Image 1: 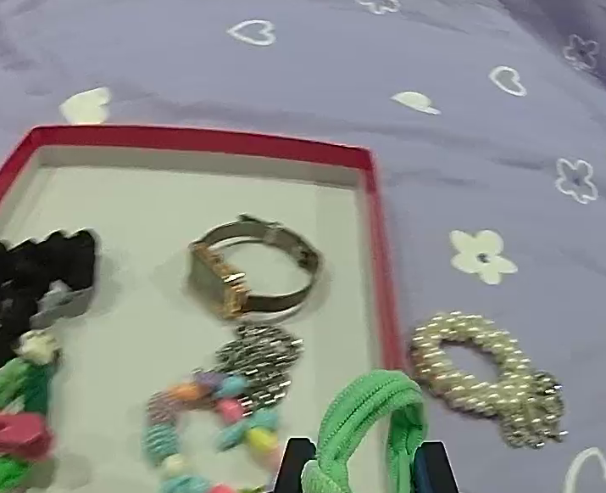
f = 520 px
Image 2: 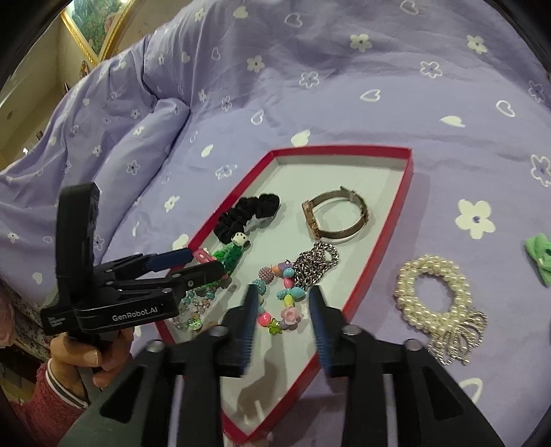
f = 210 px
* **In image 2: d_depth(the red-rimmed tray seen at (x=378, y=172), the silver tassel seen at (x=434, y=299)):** 0.094 m
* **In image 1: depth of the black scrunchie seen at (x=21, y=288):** 0.210 m
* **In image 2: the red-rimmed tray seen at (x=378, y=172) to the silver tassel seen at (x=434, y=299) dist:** 0.149 m
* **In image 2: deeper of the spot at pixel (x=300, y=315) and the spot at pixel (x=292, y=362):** the spot at pixel (x=300, y=315)
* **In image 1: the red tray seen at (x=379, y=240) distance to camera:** 0.253 m
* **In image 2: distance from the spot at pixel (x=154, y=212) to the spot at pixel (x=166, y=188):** 0.075 m
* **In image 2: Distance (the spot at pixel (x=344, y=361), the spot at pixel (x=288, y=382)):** 0.084 m
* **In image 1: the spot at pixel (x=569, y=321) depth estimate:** 0.277 m
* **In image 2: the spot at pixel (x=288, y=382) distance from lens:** 0.126 m
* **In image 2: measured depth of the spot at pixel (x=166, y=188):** 0.462 m
